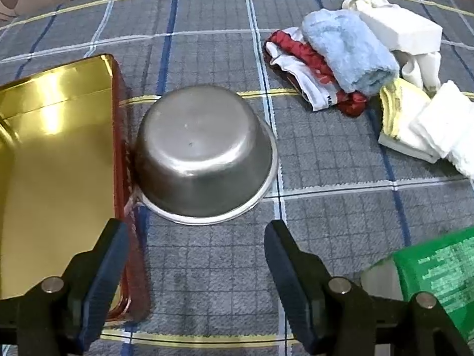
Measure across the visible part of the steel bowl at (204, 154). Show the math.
True size ≈ 10.9 cm
Edges: (195, 86), (215, 223)
Size in pixels = sqrt((215 - 195)^2 + (223 - 86)^2) = 138 px
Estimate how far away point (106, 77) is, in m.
0.30
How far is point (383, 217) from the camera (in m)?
0.20
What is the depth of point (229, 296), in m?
0.19
